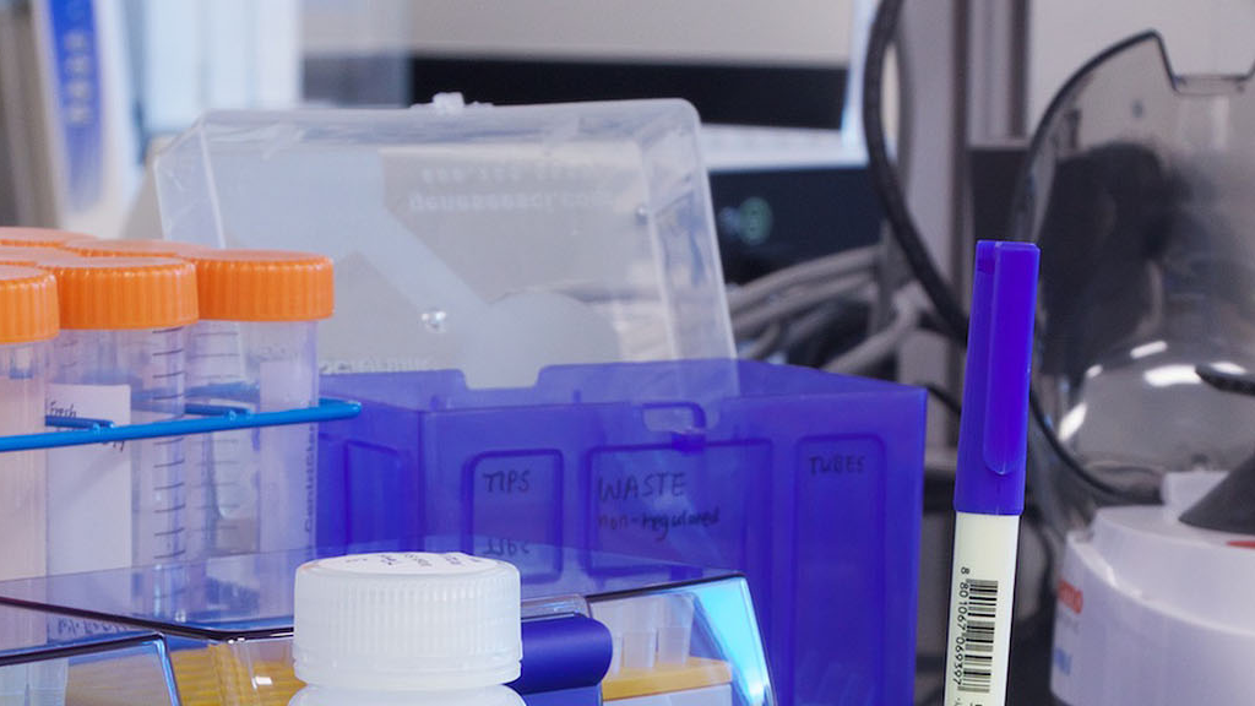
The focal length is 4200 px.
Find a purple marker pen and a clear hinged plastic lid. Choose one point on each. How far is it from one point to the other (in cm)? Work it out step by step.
Purple marker pen: pixel (985, 561), depth ≈ 69.8 cm
Clear hinged plastic lid: pixel (472, 227), depth ≈ 95.0 cm
Offset across the image ≈ 10.9 cm
Depth offset = 95.0 - 69.8 = 25.2 cm
Total distance = √(offset across the image² + depth offset²) = √(10.9² + 25.2²) = 27.5 cm
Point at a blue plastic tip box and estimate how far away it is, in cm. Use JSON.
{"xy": [677, 504], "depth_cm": 85.6}
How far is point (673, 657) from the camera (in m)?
0.76
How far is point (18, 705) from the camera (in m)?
0.70
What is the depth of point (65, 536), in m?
0.74
